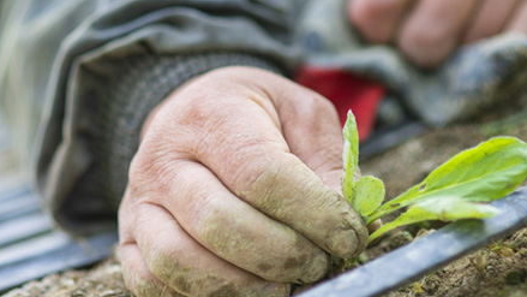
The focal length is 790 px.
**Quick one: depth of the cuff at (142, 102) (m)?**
Approximately 0.339 m.

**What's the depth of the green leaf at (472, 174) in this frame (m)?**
Approximately 0.249 m.

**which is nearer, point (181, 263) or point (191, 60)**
Point (181, 263).

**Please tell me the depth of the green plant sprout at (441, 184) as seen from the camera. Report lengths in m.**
Approximately 0.254 m.

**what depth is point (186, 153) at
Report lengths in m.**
Approximately 0.282 m.

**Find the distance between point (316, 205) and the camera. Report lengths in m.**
Approximately 0.246 m.

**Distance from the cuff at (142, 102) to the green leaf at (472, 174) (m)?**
Approximately 0.144 m.

